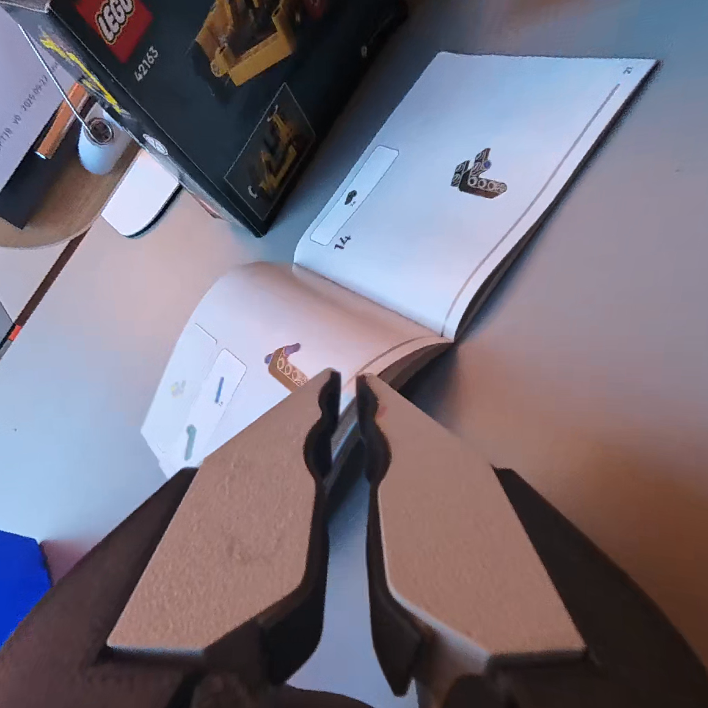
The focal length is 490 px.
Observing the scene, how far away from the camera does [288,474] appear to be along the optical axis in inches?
3.57

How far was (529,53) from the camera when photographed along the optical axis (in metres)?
0.226

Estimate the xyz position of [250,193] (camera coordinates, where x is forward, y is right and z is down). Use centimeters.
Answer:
(25.4, -5.1, -7.6)

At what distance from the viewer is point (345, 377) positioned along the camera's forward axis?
16.2 centimetres

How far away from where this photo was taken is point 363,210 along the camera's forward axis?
0.233 meters

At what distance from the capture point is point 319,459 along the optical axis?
10.9cm

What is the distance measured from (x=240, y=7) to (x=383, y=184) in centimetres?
8.7

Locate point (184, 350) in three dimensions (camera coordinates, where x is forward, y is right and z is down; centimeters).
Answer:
(21.4, -7.4, 0.0)

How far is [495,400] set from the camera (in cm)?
16.2

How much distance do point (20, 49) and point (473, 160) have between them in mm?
211

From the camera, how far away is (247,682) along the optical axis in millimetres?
63

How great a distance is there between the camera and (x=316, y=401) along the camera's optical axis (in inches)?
4.52

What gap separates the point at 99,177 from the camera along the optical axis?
26.3 centimetres

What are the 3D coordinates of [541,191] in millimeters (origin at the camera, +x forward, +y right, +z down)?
(188, 67, -57)

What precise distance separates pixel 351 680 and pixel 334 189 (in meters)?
0.215
